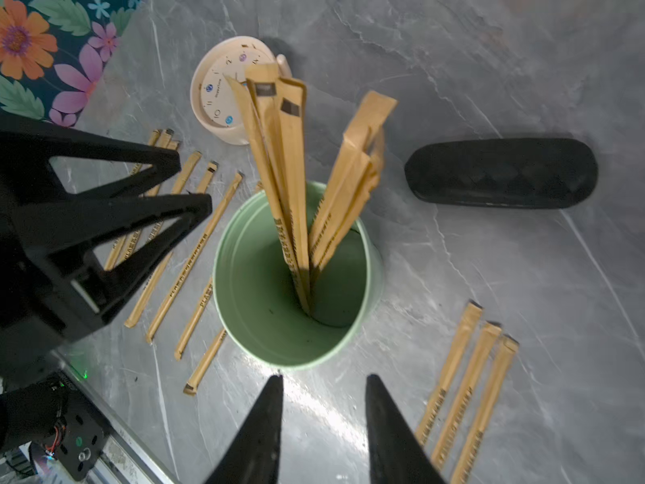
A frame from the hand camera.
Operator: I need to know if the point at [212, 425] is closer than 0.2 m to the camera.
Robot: No.
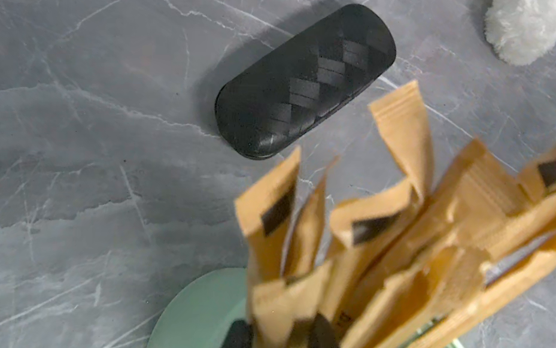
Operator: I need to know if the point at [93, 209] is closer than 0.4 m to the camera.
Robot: Yes.
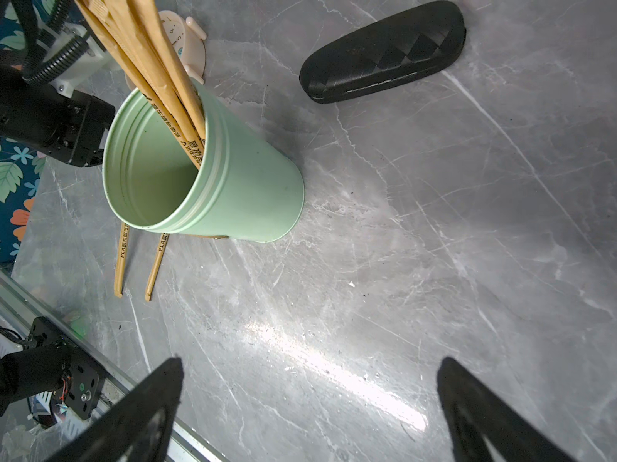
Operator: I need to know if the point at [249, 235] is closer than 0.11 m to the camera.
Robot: No.
